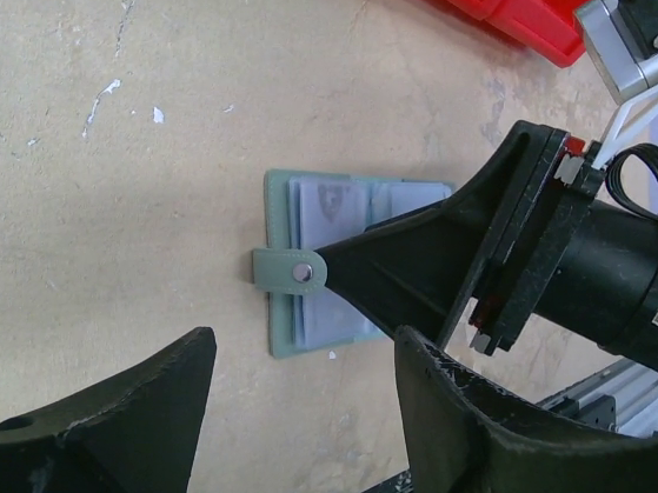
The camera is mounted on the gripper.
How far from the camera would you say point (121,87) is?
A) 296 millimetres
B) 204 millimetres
B
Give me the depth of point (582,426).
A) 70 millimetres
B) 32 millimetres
A
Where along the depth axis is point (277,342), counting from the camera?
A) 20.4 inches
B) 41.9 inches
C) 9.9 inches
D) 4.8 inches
C
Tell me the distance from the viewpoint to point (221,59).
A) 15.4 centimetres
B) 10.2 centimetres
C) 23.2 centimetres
C
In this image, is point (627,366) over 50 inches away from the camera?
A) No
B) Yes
A
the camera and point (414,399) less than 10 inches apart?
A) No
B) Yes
B
